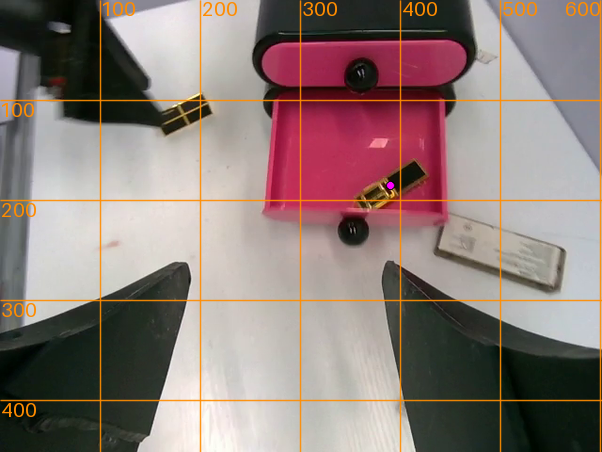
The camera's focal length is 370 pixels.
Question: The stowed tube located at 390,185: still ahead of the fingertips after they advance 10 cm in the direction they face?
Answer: Yes.

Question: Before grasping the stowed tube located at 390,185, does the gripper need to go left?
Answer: No.

